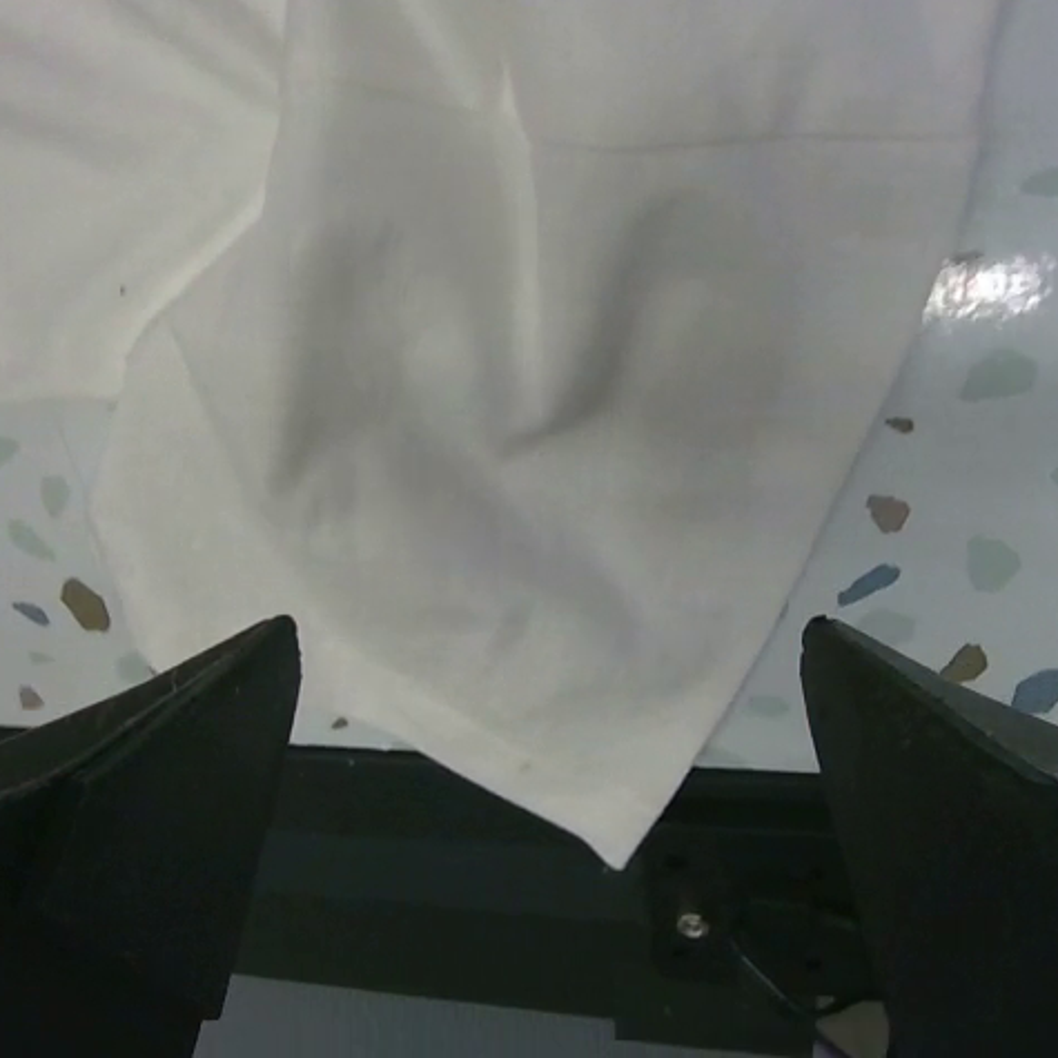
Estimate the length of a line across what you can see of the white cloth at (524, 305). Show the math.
Real size ≈ 14.3 cm
Edge pixels: (266, 195), (857, 449)
Apparent size = √((857 − 266)² + (449 − 195)²) = 643 px
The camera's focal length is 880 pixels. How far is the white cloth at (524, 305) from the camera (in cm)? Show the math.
Distance from the camera = focal length × real size ÷ apparent size = 880 × 14.3 ÷ 643 = 19.6 cm
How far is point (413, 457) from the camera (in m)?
0.217
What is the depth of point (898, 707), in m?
0.109
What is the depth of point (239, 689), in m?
0.122
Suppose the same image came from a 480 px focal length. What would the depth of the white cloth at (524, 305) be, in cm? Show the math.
Distance from the camera = focal length × real size ÷ apparent size = 480 × 14.3 ÷ 643 = 10.7 cm
